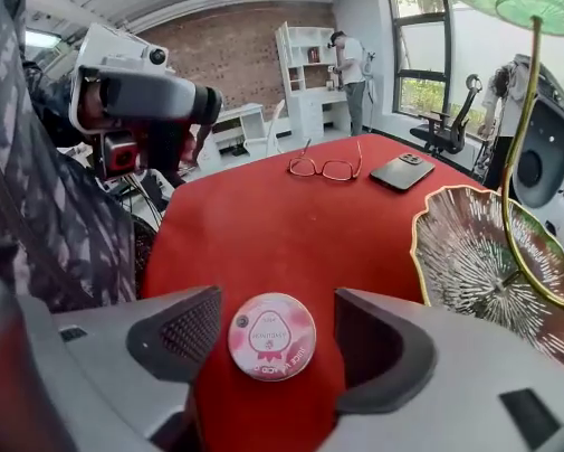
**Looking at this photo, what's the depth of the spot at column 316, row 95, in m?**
about 2.255 m

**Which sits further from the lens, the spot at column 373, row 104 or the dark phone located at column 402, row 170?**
the spot at column 373, row 104

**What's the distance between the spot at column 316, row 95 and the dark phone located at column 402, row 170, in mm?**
about 2835 mm

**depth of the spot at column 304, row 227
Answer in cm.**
about 22.7 cm

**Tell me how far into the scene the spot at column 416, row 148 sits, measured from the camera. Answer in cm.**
about 200.1 cm

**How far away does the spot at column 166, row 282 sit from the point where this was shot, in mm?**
about 191 mm

